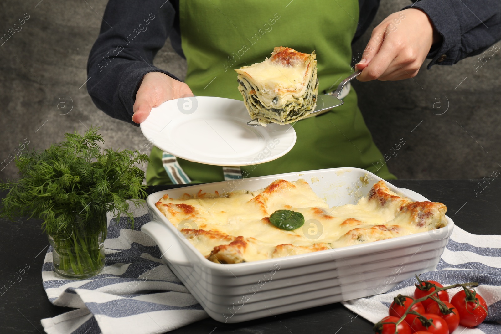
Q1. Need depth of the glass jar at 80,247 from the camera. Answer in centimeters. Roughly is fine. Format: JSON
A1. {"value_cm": 76}

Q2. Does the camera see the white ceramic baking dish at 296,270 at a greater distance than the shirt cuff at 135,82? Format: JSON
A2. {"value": false}

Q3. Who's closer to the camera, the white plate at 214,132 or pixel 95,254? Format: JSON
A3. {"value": "pixel 95,254"}

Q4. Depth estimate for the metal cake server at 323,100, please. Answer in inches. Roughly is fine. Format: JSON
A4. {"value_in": 36}

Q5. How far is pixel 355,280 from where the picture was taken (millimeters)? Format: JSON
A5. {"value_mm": 732}

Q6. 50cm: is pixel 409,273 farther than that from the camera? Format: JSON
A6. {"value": true}

